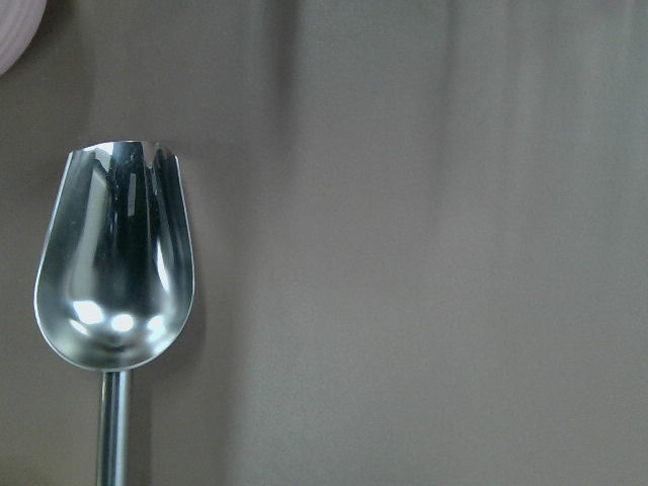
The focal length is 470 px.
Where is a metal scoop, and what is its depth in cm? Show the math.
Position in the image: (113, 294)
Edge pixels: (35, 293), (182, 327)
Size in pixels = √((182 − 35)² + (327 − 293)²) = 151 px
Actual size ≈ 9.2 cm
Depth = focal length × actual size ÷ size in pixels = 470 × 9.2 ÷ 151 = 28.6 cm
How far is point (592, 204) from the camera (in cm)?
33.3
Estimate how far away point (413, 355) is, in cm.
33.7
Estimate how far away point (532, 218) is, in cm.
33.2
